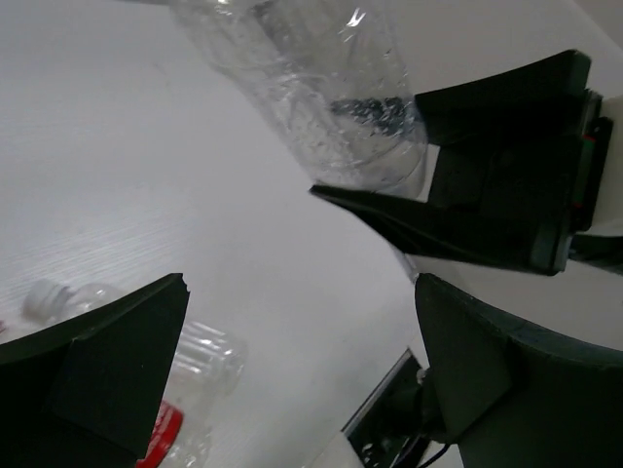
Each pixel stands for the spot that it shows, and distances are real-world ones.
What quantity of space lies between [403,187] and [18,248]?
0.369 metres

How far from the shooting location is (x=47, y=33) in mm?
467

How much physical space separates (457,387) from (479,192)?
12.6cm

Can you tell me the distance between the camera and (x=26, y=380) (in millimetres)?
68

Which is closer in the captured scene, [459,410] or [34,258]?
[459,410]

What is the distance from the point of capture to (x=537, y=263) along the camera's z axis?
0.509ft

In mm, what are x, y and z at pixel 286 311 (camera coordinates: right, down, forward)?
(-38, 98, 522)

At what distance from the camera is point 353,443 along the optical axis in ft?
1.646

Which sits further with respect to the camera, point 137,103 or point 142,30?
point 142,30

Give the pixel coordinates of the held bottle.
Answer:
[311,89]

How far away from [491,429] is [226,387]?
1.289 ft

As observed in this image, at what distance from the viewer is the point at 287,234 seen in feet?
1.895

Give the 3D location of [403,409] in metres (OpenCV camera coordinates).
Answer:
(0.125, 0.238, 0.529)

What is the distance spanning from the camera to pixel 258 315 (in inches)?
19.41

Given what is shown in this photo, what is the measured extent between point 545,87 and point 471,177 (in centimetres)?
5.9

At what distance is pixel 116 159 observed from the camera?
0.457 meters

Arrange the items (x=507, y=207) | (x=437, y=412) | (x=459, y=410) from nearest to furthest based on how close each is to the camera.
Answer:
(x=459, y=410), (x=507, y=207), (x=437, y=412)

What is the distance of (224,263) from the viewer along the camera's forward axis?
1.612ft
